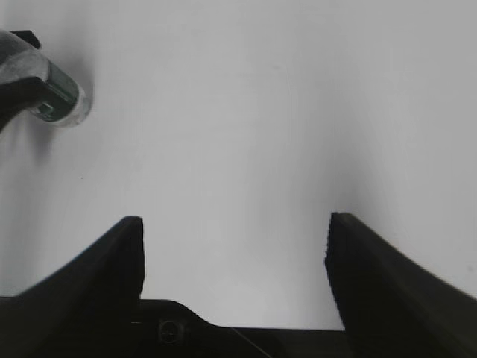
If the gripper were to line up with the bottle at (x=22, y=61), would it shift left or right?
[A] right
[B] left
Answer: [B] left
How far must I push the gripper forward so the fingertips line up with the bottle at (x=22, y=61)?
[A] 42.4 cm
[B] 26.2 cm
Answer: [B] 26.2 cm
